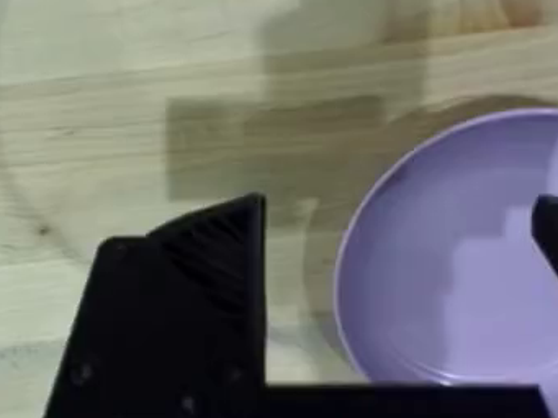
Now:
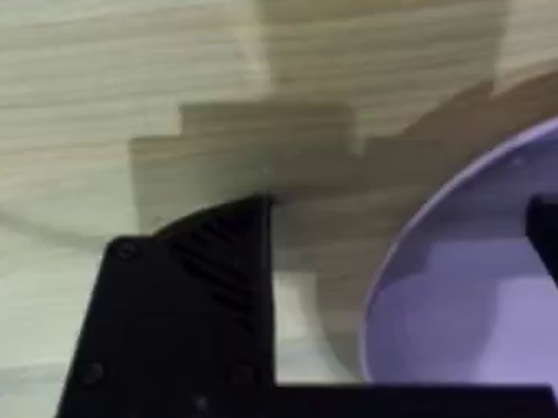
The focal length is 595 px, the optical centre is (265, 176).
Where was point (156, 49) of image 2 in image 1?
[196, 89]
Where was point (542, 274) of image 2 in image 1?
[467, 259]
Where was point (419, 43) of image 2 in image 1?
[365, 86]
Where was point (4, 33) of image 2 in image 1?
[100, 77]
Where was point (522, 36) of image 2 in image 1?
[433, 82]
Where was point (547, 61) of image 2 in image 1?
[449, 99]
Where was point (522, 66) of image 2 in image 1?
[433, 102]
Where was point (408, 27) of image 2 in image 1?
[356, 76]
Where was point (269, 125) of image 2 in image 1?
[268, 141]
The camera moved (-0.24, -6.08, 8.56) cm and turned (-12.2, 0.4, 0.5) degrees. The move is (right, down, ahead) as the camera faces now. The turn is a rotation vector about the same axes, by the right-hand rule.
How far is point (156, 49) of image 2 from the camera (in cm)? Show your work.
Match in image 1: (196, 89)
Lens distortion: small
Corrected for the turn = (196, 89) rotated by (12.2, -0.4, -0.5) degrees = (186, -46)
Shift in y = -46 - 49 = -95 px
Pixels from centre = -46 - 176 = -222 px
Depth = (focal length · move down - pixels from centre · move ahead) / shift = (595 · (-6.08) - (-222) · 8.56) / (-95) = (-3617.6 - (-1900.32)) / (-95) = -1717.28 / (-95) = 18.1 cm
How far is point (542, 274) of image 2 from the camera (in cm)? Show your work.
Match in image 1: (467, 259)
Lens distortion: small
Corrected for the turn = (467, 259) rotated by (12.2, -0.4, -0.5) degrees = (461, 130)
Shift in y = 130 - 274 = -144 px
Pixels from centre = 130 - 176 = -46 px
Depth = (focal length · move down - pixels from centre · move ahead) / shift = (595 · (-6.08) - (-46) · 8.56) / (-144) = (-3617.6 - (-393.76)) / (-144) = -3223.84 / (-144) = 22.4 cm
